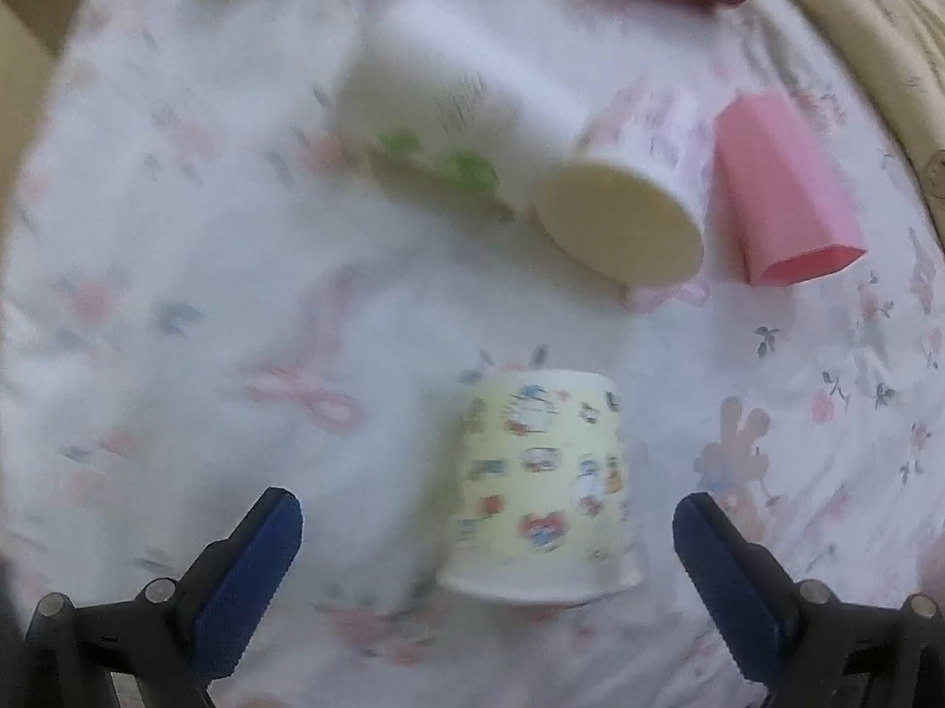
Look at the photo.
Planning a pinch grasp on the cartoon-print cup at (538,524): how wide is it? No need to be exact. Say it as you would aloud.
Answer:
five centimetres
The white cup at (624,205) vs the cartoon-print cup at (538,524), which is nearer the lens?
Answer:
the cartoon-print cup
